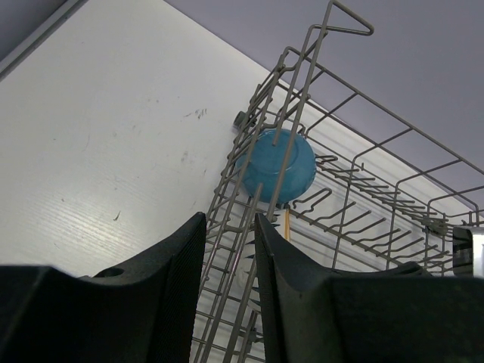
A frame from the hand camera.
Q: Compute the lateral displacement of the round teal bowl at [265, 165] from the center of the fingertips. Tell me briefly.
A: 1.4 inches to the right, roughly.
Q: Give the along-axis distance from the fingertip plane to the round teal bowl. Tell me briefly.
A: About 7.2 inches along the axis.
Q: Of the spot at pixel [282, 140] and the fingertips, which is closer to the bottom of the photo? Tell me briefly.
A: The fingertips are nearer the bottom of the photo than the spot at pixel [282, 140].
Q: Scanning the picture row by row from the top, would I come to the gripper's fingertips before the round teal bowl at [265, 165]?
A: No.
